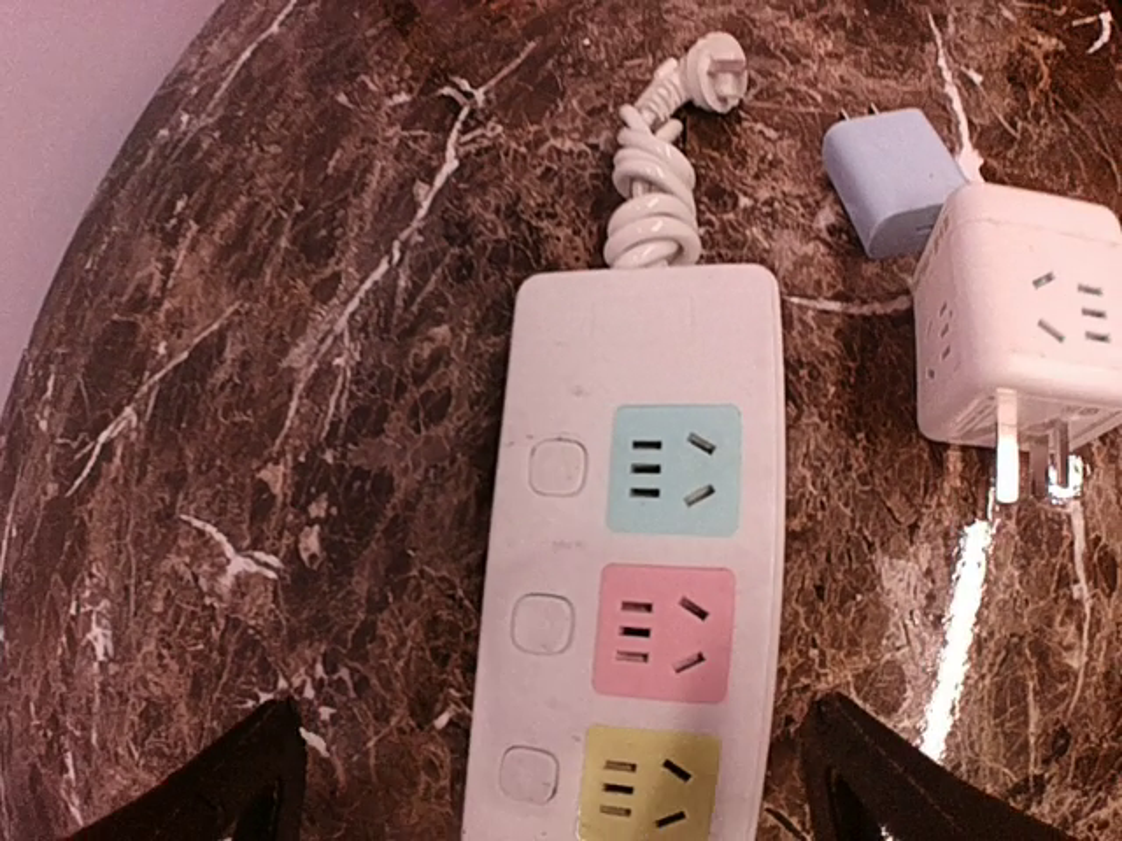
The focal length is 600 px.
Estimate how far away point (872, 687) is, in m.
0.144
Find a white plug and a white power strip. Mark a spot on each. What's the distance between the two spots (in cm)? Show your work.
White plug: at (1019, 275), depth: about 10.9 cm
White power strip: at (628, 647), depth: about 14.2 cm
Difference in the image plane: about 12.9 cm
Depth difference = 14.2 - 10.9 = 3.3 cm
Distance = sqrt(difference in the image plane^2 + depth difference^2) = sqrt(12.9^2 + 3.3^2) = 13.3 cm
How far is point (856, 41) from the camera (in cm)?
20.6
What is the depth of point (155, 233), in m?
0.319
